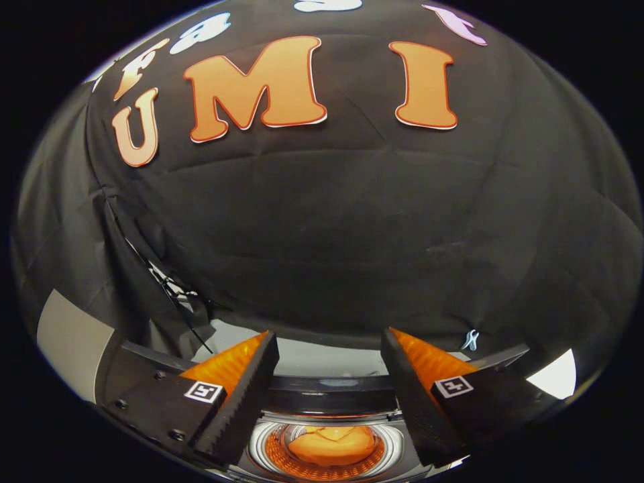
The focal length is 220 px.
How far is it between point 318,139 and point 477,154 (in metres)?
0.402

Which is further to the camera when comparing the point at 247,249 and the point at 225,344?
the point at 225,344

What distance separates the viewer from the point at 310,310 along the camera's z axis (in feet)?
2.985

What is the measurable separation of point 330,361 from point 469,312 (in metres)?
0.739

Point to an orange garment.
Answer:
[331,446]

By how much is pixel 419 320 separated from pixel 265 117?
102.6 cm

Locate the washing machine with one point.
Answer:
(329, 392)

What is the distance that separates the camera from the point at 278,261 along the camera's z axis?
2.433 ft

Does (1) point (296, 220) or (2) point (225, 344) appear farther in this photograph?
(2) point (225, 344)

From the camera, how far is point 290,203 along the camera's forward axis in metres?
0.582

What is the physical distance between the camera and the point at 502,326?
0.700 m

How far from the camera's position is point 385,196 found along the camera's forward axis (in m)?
0.528

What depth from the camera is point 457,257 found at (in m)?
0.614

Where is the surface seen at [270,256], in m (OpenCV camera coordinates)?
(-0.174, 0.058, 0.729)

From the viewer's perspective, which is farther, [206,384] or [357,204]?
[357,204]

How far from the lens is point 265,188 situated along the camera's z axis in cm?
56.0

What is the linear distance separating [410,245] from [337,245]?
21.9 cm

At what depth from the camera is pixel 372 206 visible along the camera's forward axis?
0.551 meters

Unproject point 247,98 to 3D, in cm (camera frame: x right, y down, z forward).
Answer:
(-17.9, -39.6, 39.5)
